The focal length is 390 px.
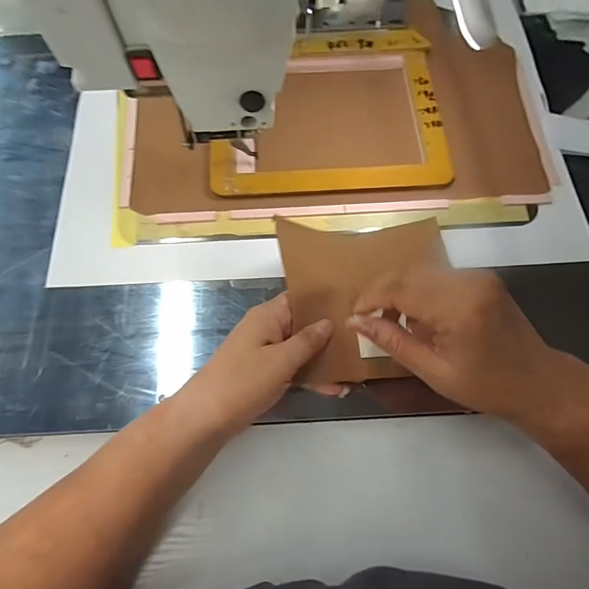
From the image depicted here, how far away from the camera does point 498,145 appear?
15.93 inches

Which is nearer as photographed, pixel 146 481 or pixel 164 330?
pixel 146 481

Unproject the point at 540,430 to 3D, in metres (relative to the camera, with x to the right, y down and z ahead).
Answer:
(0.143, 0.079, 0.228)

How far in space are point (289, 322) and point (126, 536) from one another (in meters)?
0.17

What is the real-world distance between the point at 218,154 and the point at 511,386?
0.33 m

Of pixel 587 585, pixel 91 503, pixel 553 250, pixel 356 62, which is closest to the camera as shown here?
pixel 91 503

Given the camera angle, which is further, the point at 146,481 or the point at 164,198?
the point at 164,198

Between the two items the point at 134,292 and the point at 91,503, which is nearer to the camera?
the point at 91,503

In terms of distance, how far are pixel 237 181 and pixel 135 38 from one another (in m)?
0.15

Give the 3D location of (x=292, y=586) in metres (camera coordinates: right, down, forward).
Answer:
(-0.001, 0.176, 0.236)

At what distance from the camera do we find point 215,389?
0.24m

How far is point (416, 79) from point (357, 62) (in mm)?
66

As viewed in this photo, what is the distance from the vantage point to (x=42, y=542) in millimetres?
220

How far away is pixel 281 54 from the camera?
248mm

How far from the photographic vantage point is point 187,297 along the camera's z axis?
14.48 inches

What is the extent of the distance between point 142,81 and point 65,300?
198mm

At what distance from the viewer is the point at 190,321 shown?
1.198ft

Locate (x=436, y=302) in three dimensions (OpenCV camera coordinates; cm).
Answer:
(8.3, 0.5, 22.8)

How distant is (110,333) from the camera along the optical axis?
33.5cm

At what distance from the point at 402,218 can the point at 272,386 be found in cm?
21.5

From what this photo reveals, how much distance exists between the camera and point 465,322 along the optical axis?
22.0 cm

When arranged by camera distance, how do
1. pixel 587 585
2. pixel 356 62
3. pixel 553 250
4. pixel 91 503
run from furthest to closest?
1. pixel 356 62
2. pixel 553 250
3. pixel 587 585
4. pixel 91 503

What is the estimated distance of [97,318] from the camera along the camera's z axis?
33.9cm
